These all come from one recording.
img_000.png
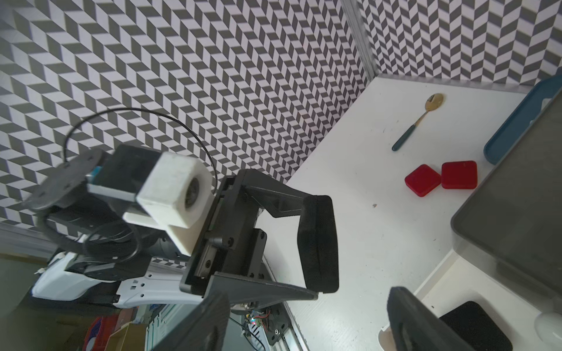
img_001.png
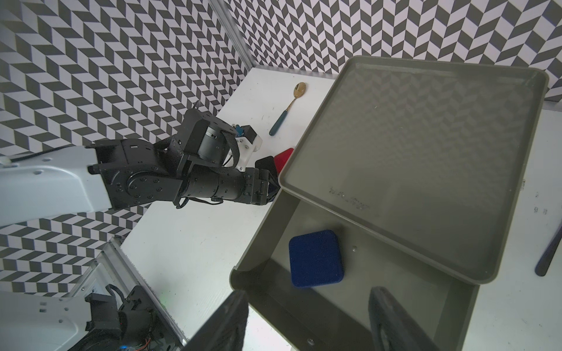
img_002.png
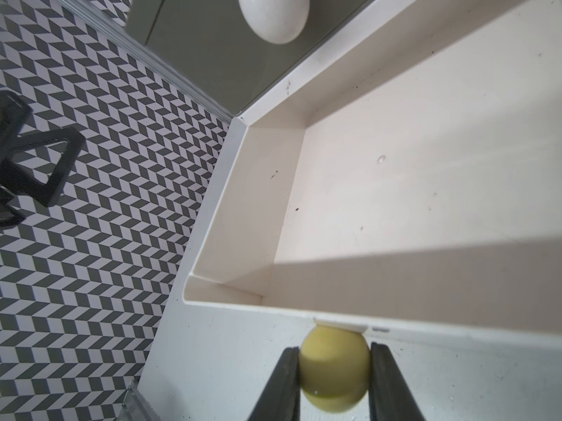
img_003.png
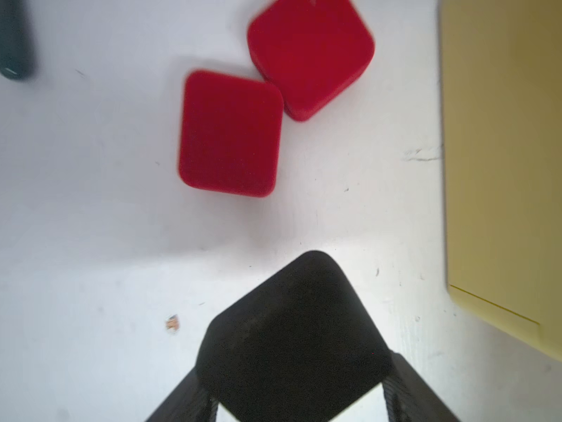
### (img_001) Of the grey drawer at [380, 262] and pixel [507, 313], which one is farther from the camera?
pixel [507, 313]

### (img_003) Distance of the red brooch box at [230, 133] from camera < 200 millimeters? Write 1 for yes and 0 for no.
1

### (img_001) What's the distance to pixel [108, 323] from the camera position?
342 millimeters

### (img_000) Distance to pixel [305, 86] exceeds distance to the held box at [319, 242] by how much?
518 millimeters

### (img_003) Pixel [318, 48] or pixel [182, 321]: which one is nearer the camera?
pixel [318, 48]

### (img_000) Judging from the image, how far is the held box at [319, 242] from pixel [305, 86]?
620 millimeters

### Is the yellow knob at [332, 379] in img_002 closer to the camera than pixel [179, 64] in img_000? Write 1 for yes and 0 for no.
1

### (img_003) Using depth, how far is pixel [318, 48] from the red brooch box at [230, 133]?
68 millimeters

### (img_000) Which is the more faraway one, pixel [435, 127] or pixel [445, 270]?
pixel [435, 127]

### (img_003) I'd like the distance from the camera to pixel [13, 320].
155 millimeters

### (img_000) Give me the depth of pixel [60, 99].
404 millimeters

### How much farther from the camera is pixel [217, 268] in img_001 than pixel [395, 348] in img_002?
276 millimeters

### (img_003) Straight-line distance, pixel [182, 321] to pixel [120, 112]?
133 millimeters

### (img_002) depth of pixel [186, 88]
748 millimeters

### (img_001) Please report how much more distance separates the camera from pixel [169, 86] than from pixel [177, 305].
149 millimeters

